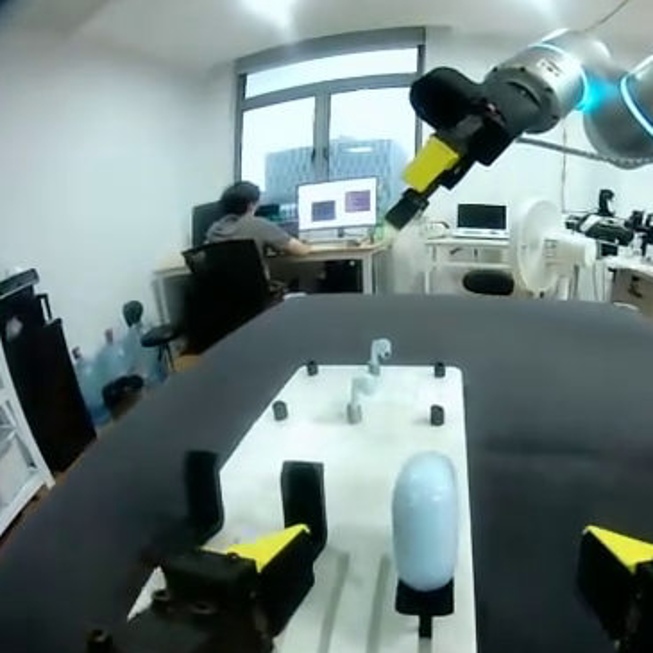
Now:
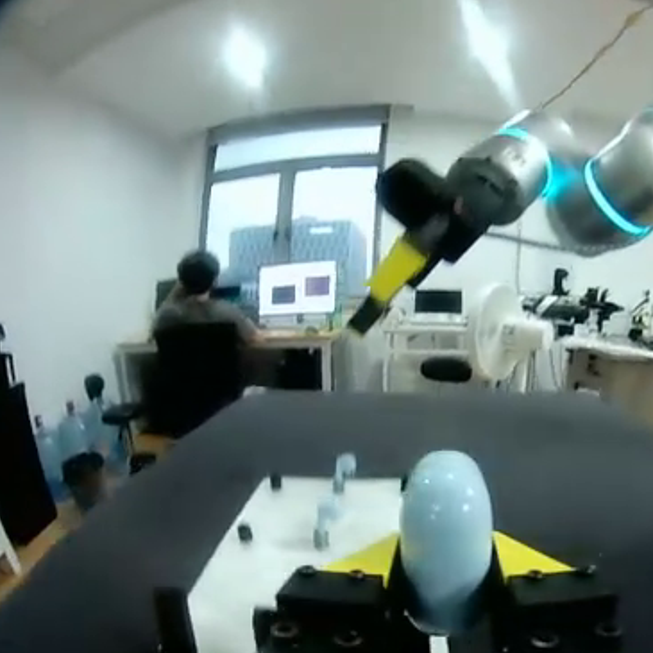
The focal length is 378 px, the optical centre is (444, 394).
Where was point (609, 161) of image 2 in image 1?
[644, 77]
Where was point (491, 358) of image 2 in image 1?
[533, 271]
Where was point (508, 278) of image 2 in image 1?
[553, 196]
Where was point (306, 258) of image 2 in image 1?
[346, 176]
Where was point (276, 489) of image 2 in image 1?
[312, 374]
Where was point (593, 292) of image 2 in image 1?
[637, 215]
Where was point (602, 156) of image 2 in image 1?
[637, 72]
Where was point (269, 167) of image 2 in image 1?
[303, 91]
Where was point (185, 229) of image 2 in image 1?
[218, 155]
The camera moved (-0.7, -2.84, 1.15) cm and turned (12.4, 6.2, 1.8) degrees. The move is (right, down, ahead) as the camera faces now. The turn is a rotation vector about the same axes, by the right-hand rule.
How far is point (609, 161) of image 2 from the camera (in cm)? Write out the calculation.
In image 1: (644, 77)
Lens distortion: too large to triangulate
Estimated depth ≈ 30.9 cm
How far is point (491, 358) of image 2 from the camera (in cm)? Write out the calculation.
In image 1: (533, 271)
Lens distortion: too large to triangulate
Estimated depth ≈ 121.3 cm
